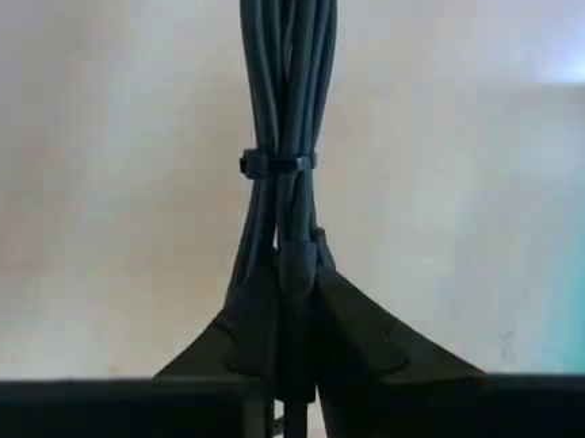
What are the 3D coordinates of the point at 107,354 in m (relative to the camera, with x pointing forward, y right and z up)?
(0.139, -0.060, -0.044)

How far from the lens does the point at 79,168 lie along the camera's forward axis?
0.435ft

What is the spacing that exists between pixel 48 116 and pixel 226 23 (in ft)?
0.21

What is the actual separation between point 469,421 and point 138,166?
0.12 meters

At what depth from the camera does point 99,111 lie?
0.13 meters

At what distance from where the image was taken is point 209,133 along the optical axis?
145 millimetres

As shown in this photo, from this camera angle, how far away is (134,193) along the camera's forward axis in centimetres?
13.8

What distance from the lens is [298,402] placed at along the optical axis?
0.09 meters

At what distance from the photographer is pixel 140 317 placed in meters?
0.14

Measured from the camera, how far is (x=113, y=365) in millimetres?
139

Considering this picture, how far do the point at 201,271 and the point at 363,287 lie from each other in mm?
61

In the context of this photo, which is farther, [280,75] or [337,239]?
[337,239]

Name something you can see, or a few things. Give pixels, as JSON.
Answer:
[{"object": "bundled black cable", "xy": [280, 125]}, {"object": "tie", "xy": [276, 161]}]

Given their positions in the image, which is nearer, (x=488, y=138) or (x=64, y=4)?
(x=64, y=4)

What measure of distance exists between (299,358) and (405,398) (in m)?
0.03

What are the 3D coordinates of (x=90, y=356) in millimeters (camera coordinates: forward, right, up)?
(137, -65, -44)

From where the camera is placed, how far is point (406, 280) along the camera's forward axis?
0.17 m

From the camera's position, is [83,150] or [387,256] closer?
[83,150]
